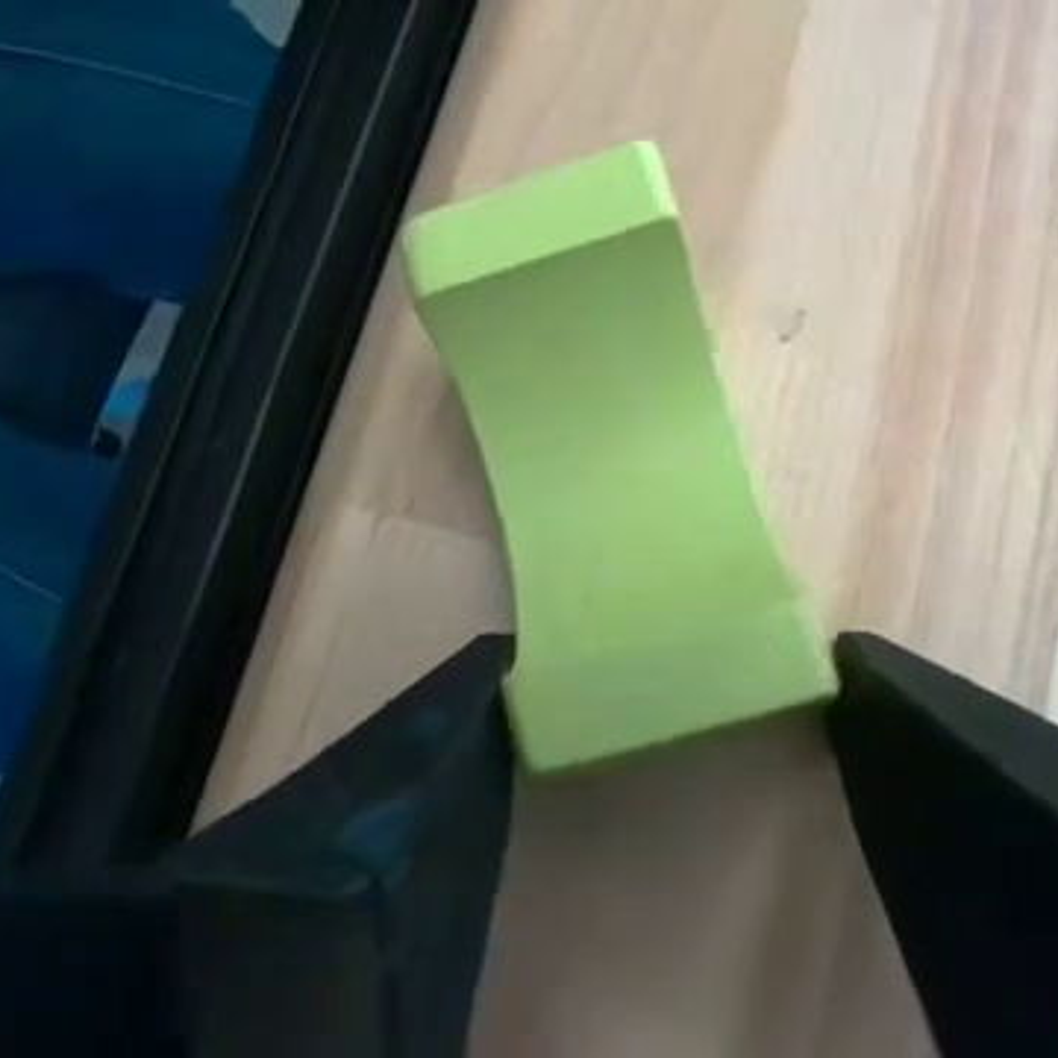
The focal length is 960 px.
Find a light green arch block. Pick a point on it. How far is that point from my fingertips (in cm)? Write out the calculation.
Where the fingertips would meet: pixel (671, 693), depth: about 10.9 cm
Light green arch block: pixel (595, 415), depth: about 10.3 cm
Forward = object depth - fingertip depth = 10.3 - 10.9 = -0.6 cm
Right of the fingertips: about -0.9 cm
Down from the fingertips: about -3.1 cm
Straight-line distance = sqrt(forward^2 + right^2 + down^2) = sqrt((-0.6)^2 + (-0.9)^2 + (-3.1)^2) = 3.3 cm
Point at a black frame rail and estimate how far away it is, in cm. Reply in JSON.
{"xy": [271, 386], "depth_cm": 12.5}
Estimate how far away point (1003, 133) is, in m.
0.119
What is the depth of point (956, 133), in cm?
12.1
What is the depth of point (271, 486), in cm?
12.6
